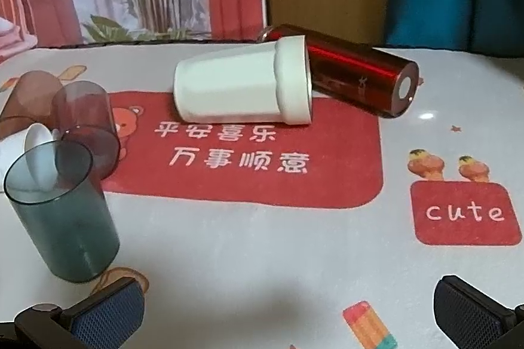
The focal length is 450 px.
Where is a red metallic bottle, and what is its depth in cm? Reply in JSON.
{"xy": [381, 81], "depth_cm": 44.3}
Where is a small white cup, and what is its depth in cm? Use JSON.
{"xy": [3, 154], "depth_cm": 35.7}
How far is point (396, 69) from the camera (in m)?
0.44
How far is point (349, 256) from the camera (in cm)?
33.2
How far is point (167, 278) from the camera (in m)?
0.32
